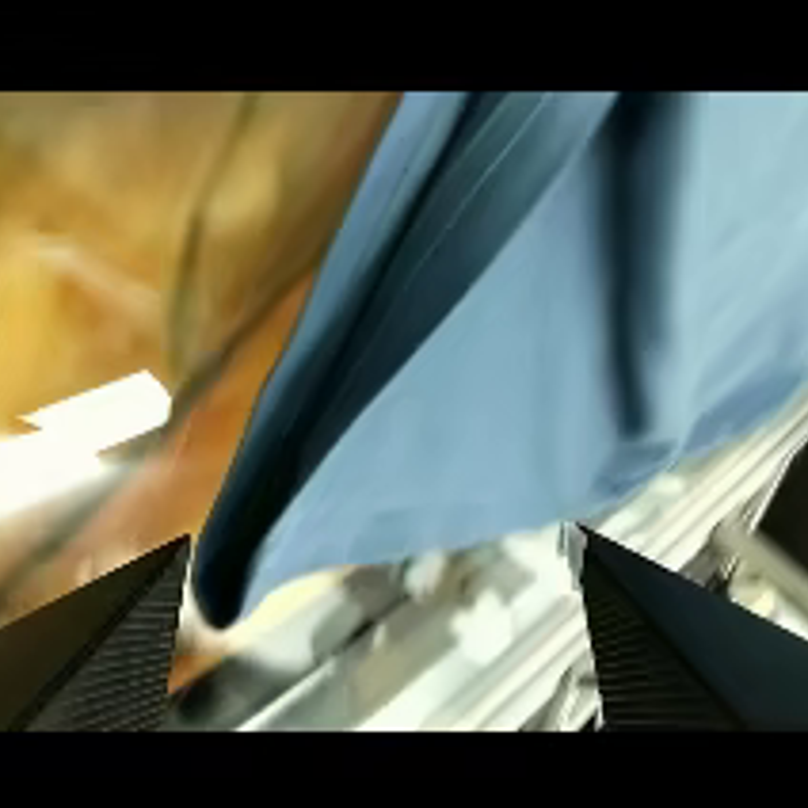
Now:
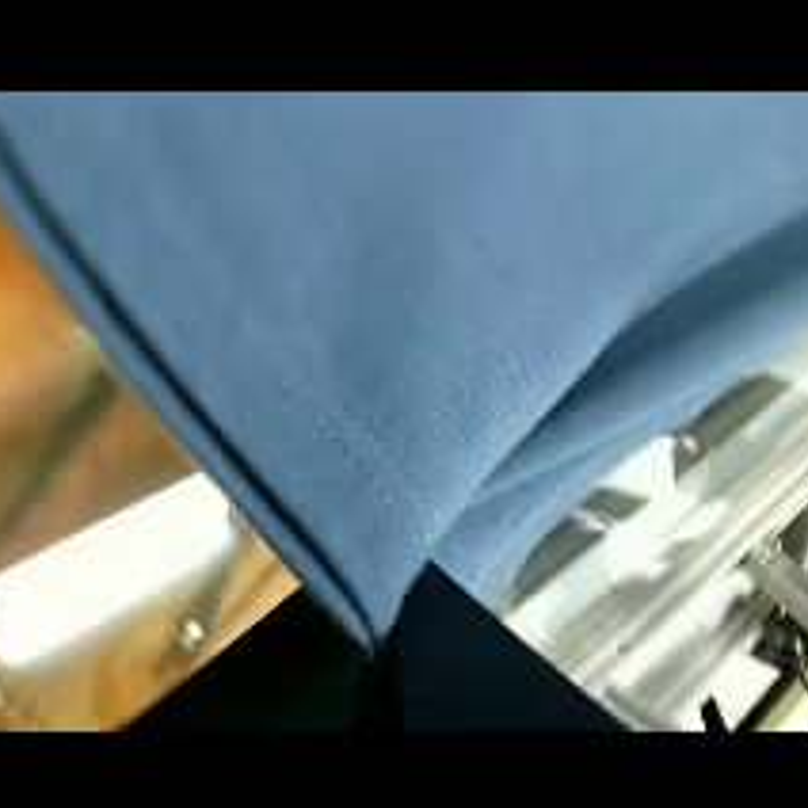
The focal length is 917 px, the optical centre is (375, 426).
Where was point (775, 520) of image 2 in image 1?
[737, 500]
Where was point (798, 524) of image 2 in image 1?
[747, 505]
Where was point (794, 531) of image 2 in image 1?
[742, 512]
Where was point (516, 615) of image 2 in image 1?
[552, 574]
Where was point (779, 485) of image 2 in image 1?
[744, 469]
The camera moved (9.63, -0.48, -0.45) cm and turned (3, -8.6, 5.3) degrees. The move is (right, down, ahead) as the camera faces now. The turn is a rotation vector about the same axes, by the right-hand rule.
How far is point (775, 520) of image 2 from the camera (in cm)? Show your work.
Same point in image 1: (737, 500)
Lens distortion: small
Corrected for the turn = (737, 500) rotated by (-3, 8.6, -5.3) degrees = (918, 513)
Disparity in x = 918 - 775 = 143 px
Pixels from centre = 918 - 375 = 543 px
Depth = (focal length · move right - pixels from centre · move ahead) / disparity = (917 · 9.63 - 543 · (-0.45)) / 143 = (8830.71 - (-244.35)) / 143 = 9075.06 / 143 = 63.5 cm
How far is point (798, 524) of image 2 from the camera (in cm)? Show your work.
Same point in image 1: (747, 505)
Lens distortion: small
Corrected for the turn = (747, 505) rotated by (-3, 8.6, -5.3) degrees = (930, 517)
Disparity in x = 930 - 798 = 132 px
Pixels from centre = 930 - 375 = 555 px
Depth = (focal length · move right - pixels from centre · move ahead) / disparity = (917 · 9.63 - 555 · (-0.45)) / 132 = (8830.71 - (-249.75)) / 132 = 9080.46 / 132 = 68.8 cm
